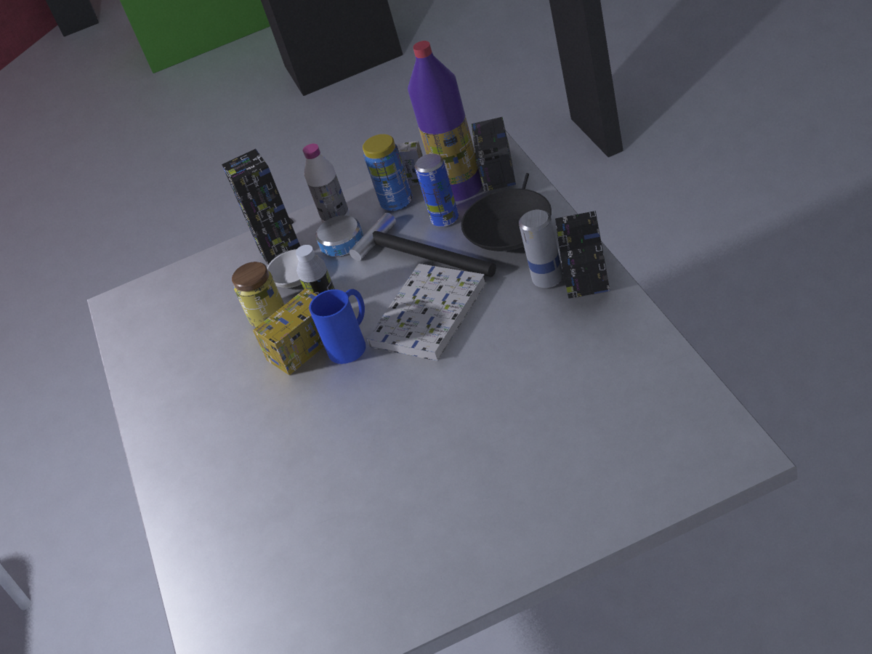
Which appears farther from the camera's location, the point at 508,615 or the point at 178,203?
the point at 178,203

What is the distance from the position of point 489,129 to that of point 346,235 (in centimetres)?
34.2

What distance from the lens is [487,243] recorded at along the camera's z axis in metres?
2.135

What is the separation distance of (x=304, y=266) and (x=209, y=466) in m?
0.381

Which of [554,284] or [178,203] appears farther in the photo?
[178,203]

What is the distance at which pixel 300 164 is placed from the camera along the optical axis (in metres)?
3.925

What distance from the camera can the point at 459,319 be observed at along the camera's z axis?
200.3cm

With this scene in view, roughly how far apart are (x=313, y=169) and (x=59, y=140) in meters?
2.525

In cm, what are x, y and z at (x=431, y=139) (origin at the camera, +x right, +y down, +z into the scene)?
(-0.9, -33.8, 216.4)

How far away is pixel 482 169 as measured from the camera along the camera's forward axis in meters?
2.219

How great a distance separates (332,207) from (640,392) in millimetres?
745

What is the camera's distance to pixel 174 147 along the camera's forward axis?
4.184 meters

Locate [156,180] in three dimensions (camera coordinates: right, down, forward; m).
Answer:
(-0.946, -0.495, 4.057)

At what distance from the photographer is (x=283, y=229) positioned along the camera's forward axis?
218.9 centimetres

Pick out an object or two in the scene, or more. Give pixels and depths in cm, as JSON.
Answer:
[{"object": "box", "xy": [290, 334], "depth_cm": 197.7}, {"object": "can", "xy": [338, 235], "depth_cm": 220.1}]

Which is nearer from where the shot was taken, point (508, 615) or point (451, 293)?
point (508, 615)

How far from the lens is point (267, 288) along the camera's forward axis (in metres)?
2.063

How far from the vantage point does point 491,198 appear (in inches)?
85.93
